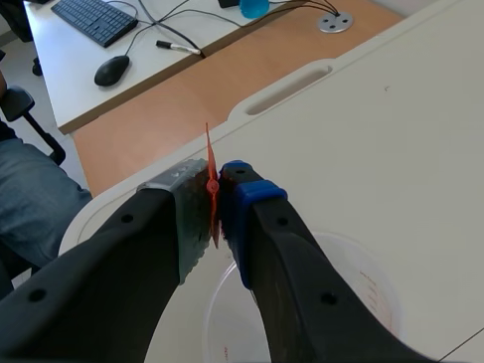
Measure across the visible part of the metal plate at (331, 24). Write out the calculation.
Physical size ≈ 7.7 cm
Opposite edges: (317, 22), (353, 22)
Size in the image = 353 − 317 = 36 px
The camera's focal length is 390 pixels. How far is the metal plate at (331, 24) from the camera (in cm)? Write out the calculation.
Distance from the camera = focal length × physical size / size in the image = 390 × 7.7 / 36 = 83.4 cm
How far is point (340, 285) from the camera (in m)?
0.07
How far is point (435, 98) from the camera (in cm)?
34.6
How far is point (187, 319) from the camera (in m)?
0.28
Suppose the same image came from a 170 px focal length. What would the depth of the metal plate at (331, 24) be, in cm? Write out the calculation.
Distance from the camera = focal length × physical size / size in the image = 170 × 7.7 / 36 = 36.4 cm
